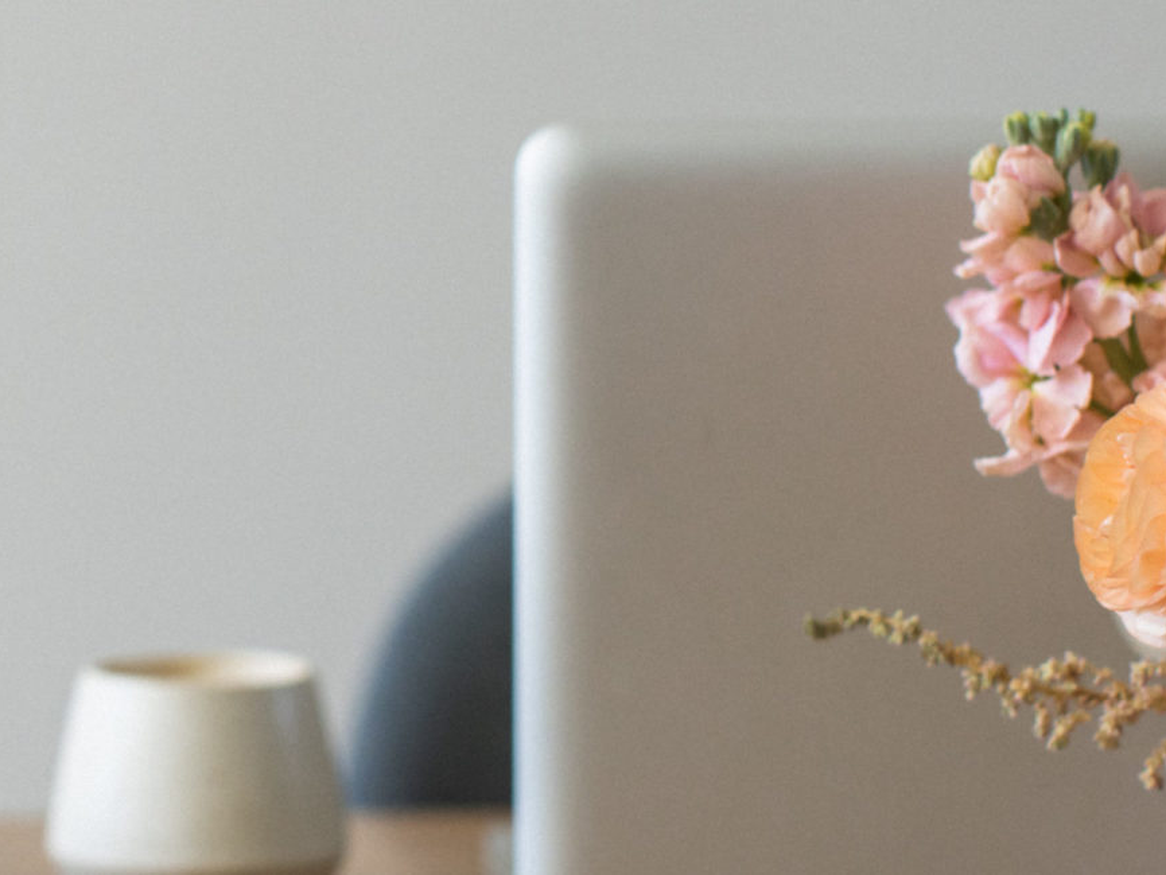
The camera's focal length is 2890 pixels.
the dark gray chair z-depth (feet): 5.3
